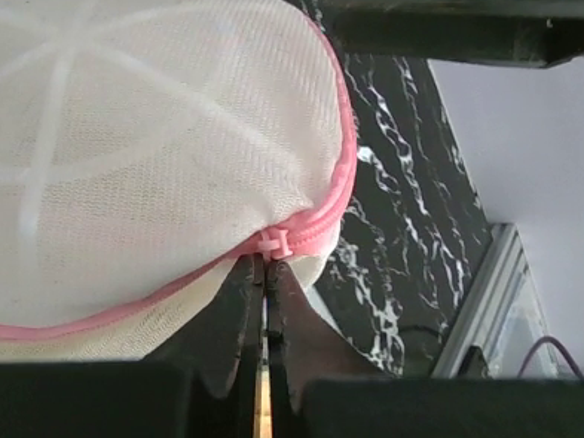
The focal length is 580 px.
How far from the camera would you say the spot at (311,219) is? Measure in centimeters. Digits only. 13.7
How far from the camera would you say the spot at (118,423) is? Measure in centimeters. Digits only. 3.1
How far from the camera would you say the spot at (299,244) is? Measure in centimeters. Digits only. 13.8
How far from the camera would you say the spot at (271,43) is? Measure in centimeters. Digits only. 15.1
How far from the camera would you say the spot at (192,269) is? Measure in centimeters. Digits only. 13.7
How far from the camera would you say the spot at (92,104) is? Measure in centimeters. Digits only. 14.1
